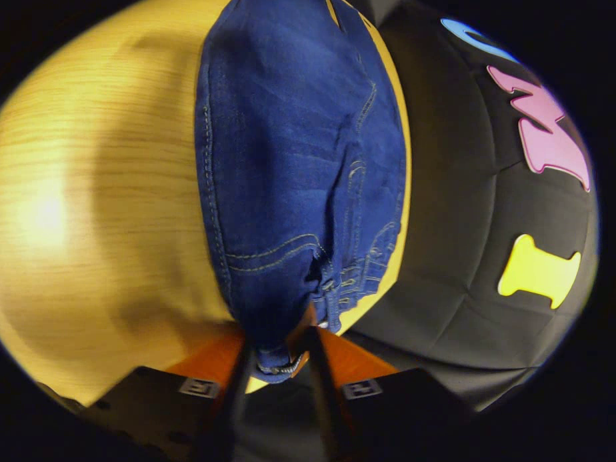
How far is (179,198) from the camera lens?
8.6 cm

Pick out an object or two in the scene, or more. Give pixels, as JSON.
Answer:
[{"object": "jeans", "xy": [297, 155]}, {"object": "tabletop", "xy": [84, 208]}, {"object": "black wall", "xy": [464, 221]}]

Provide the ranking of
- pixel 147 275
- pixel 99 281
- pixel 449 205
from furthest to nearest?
pixel 449 205
pixel 147 275
pixel 99 281

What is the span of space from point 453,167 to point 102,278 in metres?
0.61

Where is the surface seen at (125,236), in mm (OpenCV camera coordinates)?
(-78, 2, 68)

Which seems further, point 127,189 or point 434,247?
point 434,247

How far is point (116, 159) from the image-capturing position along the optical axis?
5.6 centimetres

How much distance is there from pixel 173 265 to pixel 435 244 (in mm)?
561

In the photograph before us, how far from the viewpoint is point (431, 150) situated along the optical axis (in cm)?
43.1

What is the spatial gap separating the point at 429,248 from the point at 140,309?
22.96 inches

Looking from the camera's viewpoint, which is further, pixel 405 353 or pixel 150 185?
pixel 405 353

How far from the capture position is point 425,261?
1.666 feet

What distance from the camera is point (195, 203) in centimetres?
9.3

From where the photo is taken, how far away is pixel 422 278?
0.52 meters

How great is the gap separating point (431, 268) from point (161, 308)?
58.4cm

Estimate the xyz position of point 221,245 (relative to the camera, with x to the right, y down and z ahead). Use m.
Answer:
(-0.044, 0.009, 0.102)

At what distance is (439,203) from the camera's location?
46.3 cm

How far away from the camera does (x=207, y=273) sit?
0.348 ft
